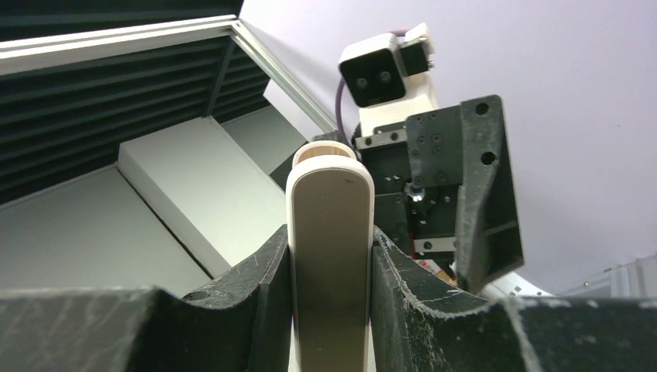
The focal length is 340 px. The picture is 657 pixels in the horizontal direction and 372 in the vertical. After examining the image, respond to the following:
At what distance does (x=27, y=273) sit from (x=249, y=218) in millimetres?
1623

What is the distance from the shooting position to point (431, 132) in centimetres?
22.0

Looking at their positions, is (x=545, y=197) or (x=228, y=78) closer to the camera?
(x=545, y=197)

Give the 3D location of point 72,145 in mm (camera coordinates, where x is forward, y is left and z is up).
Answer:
(2688, 2122, 366)

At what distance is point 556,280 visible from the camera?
0.667 m

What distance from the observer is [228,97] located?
3.773m

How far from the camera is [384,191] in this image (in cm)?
24.8

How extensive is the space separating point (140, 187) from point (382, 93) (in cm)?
327.3

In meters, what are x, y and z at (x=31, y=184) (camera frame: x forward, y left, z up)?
(2.657, 2.426, 0.052)

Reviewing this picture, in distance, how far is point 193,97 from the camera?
3.295 m

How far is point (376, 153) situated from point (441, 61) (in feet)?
1.399

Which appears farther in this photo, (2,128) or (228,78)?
(228,78)

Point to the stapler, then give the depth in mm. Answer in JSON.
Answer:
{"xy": [331, 263], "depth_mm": 115}

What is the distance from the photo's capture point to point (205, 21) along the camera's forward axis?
762mm

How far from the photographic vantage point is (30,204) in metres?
2.671

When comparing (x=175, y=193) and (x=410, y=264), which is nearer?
(x=410, y=264)

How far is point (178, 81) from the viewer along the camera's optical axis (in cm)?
295.3

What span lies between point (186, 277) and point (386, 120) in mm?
2942
